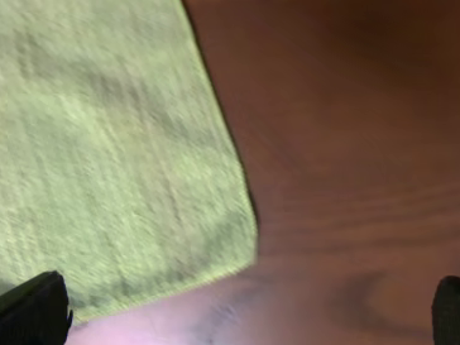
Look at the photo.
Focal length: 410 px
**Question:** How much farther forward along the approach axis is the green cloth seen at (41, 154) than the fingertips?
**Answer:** 164 mm forward.

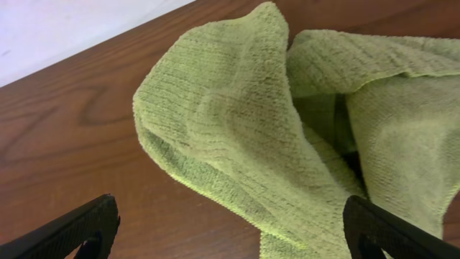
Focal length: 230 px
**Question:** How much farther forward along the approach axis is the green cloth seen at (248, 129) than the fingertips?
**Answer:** 67 mm forward.

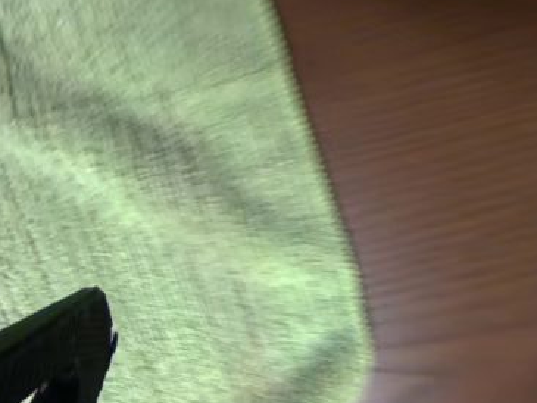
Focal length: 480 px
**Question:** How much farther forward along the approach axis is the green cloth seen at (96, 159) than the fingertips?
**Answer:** 96 mm forward.

